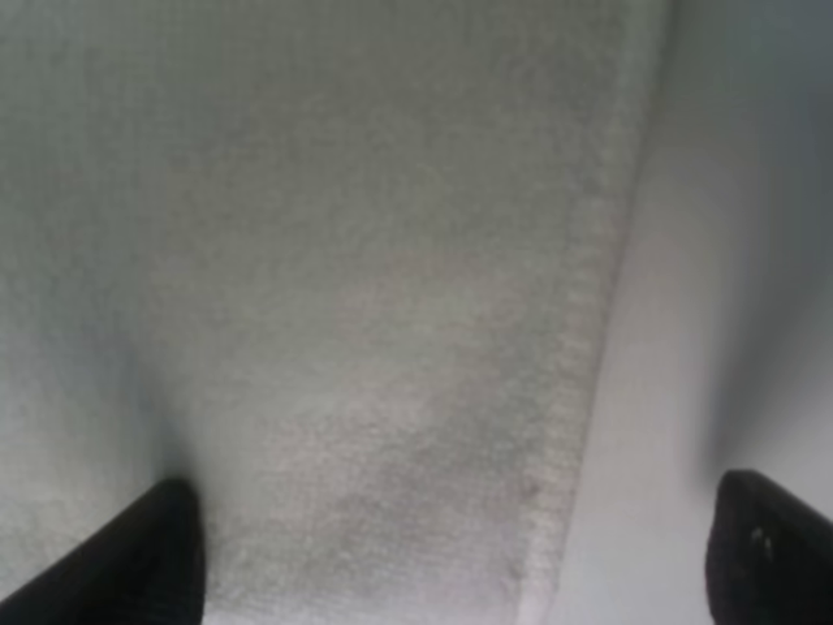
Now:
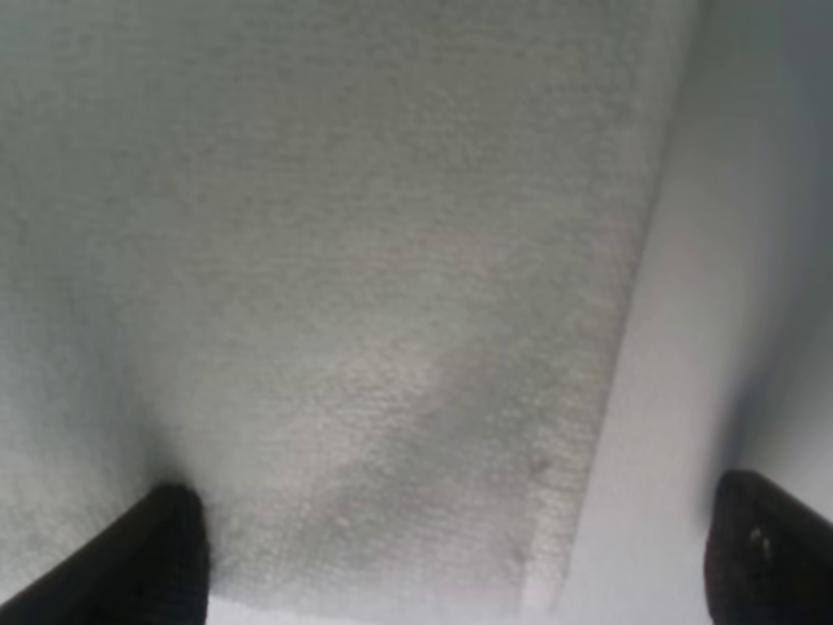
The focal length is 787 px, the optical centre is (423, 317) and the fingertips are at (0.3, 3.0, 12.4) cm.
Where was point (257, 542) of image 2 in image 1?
[263, 573]
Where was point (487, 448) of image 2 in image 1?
[482, 479]
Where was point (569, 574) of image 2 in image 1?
[560, 587]
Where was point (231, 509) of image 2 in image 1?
[239, 540]
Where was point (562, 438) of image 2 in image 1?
[549, 465]
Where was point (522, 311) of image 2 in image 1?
[508, 356]
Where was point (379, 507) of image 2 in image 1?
[379, 540]
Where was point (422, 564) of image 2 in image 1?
[425, 588]
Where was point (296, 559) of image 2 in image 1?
[302, 590]
